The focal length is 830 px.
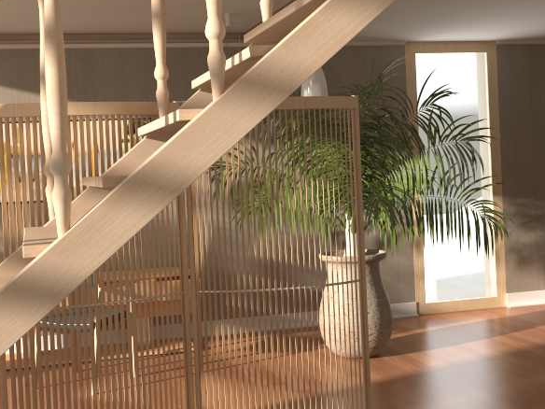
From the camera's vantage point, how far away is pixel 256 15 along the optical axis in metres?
6.04

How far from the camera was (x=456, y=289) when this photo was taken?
24.5 feet

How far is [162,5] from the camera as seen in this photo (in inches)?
120

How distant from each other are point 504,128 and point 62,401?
547 centimetres

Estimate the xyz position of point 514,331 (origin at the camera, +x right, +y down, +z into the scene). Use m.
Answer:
(1.87, 0.98, 6.51)

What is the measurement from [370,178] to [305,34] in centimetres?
365

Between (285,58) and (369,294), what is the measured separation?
145 inches

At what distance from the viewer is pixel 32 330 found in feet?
10.2

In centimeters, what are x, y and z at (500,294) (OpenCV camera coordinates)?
(206, 81, 759)

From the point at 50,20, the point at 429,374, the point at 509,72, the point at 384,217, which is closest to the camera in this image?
the point at 50,20

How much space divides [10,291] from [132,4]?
12.2 feet

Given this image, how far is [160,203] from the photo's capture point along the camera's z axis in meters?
2.13

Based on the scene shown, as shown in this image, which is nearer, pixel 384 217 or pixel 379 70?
pixel 384 217

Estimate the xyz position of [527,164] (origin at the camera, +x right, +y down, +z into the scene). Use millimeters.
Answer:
(2323, -363, 7630)

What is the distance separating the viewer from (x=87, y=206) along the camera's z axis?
117 inches

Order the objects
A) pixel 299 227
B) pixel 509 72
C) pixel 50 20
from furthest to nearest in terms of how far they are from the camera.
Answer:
pixel 509 72 → pixel 299 227 → pixel 50 20

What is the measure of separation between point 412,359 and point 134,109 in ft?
10.6

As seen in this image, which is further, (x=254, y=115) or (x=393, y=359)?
(x=393, y=359)

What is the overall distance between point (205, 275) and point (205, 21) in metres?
2.07

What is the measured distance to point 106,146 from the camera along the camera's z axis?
318cm

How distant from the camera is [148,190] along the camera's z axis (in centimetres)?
212

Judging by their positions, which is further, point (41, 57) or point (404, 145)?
point (404, 145)

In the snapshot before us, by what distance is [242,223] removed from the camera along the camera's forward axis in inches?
132
